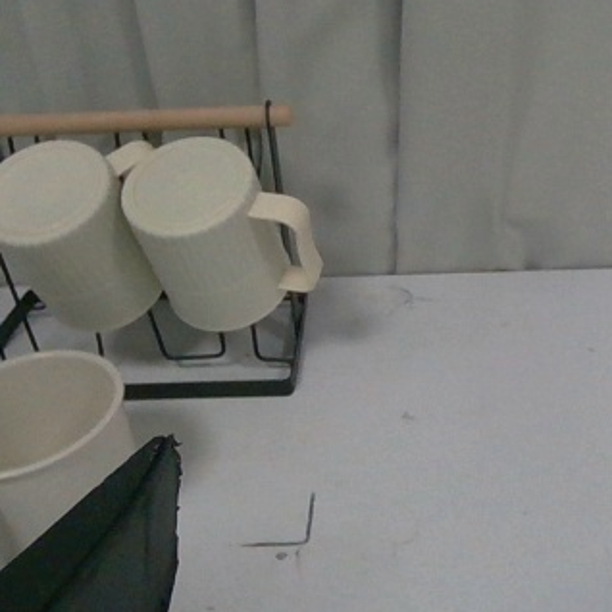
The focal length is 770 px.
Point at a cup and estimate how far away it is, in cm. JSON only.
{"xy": [49, 201], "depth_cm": 41.7}
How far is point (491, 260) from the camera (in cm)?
63.3
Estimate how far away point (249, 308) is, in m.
0.469
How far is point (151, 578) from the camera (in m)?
0.088
